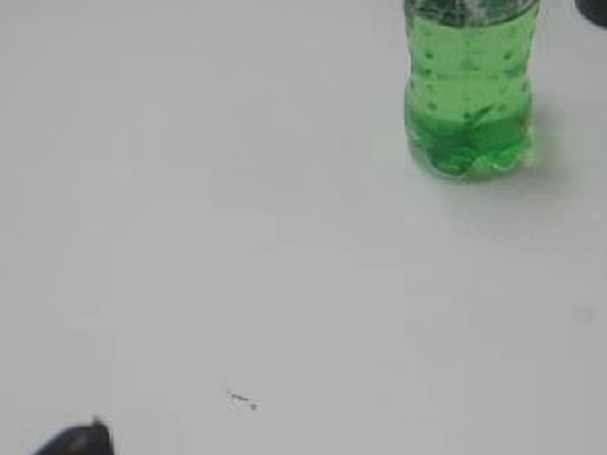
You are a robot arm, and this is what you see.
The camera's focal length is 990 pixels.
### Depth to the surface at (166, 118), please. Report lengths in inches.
approximately 21.0 inches

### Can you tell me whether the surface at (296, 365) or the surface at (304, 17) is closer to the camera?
the surface at (296, 365)

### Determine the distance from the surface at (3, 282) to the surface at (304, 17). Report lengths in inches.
approximately 9.4 inches

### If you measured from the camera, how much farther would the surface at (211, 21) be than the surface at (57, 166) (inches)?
approximately 3.1 inches

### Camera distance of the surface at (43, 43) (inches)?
approximately 23.0 inches

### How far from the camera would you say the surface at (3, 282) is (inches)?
approximately 18.2 inches

